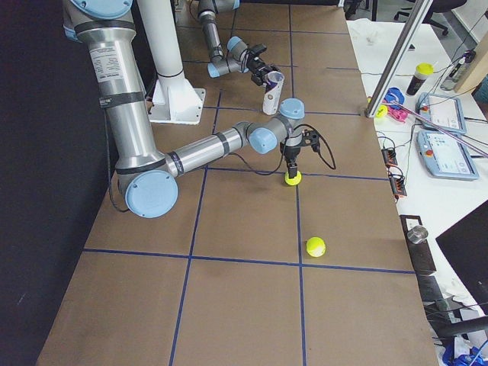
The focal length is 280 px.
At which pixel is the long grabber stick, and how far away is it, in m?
(450, 133), 1.473 m
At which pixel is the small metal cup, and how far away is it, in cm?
(416, 234), 108.3 cm
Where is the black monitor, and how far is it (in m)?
(463, 245), 0.894 m
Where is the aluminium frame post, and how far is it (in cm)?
(419, 13), 101.6 cm
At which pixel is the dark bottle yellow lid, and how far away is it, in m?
(422, 70), 1.562 m
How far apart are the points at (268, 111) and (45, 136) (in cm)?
94.1
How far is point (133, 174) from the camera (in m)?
0.618
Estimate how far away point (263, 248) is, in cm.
104.4
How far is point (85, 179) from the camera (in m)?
1.171
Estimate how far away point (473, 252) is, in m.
0.856
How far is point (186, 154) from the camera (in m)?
0.828
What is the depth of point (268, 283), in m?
0.971
